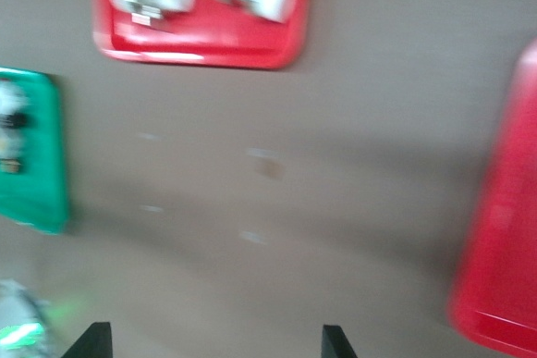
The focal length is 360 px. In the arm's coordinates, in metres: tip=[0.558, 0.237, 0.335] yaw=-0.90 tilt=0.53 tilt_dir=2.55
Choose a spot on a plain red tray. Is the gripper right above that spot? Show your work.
Plain red tray: pixel (494, 293)
Going straight down, the gripper lands at: (364, 185)
Offset right in the image ≈ 0.155 m
Offset up in the image ≈ -0.112 m
Image right, in the arm's axes = (cos(yaw), sin(yaw)) = (cos(-0.90), sin(-0.90)) = (0.622, -0.783)
Image up, in the arm's axes = (-sin(yaw), cos(yaw)) = (0.783, 0.622)
Move = offset right · image right + offset up · image up = 0.155 · (0.622, -0.783) + (-0.112) · (0.783, 0.622) = (0.009, -0.191) m
Goal = tip + move = (0.558, 0.237) + (0.009, -0.191) = (0.567, 0.046) m
Distance to move = √(0.009² + (-0.191)²) = 0.191 m
Lined up (within 0.02 m)? 0.191 ≥ 0.02, so no
